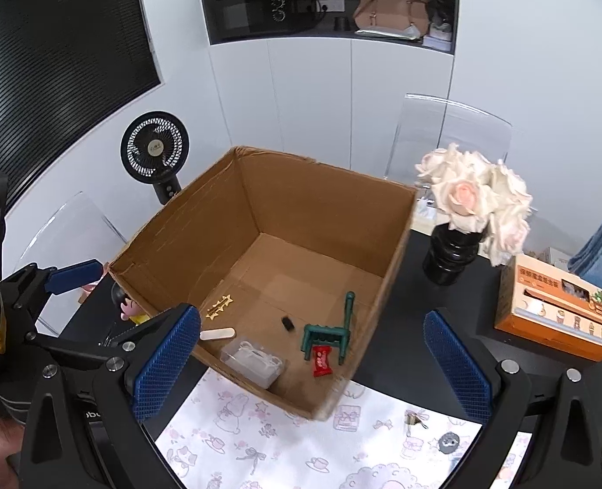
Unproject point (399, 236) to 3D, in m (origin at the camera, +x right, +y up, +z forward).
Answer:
(0.139, 0.011, 0.366)

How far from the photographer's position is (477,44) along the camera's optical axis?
61.3 cm

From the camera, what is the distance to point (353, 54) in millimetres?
912

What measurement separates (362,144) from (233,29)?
3.182 ft

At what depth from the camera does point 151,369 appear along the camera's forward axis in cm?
7.2

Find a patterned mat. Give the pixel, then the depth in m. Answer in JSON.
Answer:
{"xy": [289, 457], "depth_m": 0.307}

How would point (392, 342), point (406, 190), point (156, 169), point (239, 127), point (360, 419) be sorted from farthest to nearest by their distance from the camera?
point (239, 127) > point (156, 169) > point (392, 342) > point (360, 419) > point (406, 190)

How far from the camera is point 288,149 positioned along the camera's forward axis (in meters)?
1.517

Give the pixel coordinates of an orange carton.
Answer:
[560, 308]

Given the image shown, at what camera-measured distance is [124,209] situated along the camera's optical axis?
47.30 inches

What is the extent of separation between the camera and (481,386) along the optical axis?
0.206 ft

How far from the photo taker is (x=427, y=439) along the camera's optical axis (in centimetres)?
29.4

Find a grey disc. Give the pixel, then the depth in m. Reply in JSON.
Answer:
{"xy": [448, 441], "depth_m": 0.282}

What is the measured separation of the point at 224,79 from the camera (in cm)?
131.4

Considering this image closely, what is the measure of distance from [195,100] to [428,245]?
1.454 meters

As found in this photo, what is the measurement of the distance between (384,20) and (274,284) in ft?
4.304

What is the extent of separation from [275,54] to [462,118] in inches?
35.63

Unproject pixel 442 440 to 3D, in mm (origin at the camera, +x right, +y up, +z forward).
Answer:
(210, -304, 287)

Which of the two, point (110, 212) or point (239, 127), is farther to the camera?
point (239, 127)

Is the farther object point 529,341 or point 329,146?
point 329,146
